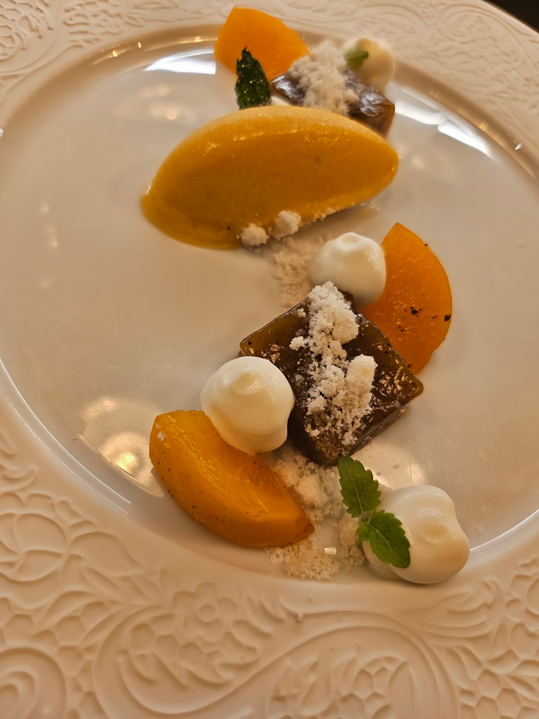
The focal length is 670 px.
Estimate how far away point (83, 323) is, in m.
0.176
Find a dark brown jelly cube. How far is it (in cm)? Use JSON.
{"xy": [296, 374], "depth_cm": 16.5}
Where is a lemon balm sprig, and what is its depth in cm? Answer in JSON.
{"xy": [371, 517], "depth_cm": 15.3}
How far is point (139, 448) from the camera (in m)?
0.164
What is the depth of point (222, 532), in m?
0.153
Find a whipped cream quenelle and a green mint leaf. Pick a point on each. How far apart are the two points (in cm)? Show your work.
Whipped cream quenelle: at (425, 536), depth ≈ 15.0 cm
Green mint leaf: at (357, 487), depth ≈ 15.6 cm
Difference across the image ≈ 1.7 cm
Depth difference = 15.6 - 15.0 = 0.6 cm
Straight-line distance = sqrt(difference across the image^2 + depth difference^2) = sqrt(1.7^2 + 0.6^2) = 1.8 cm
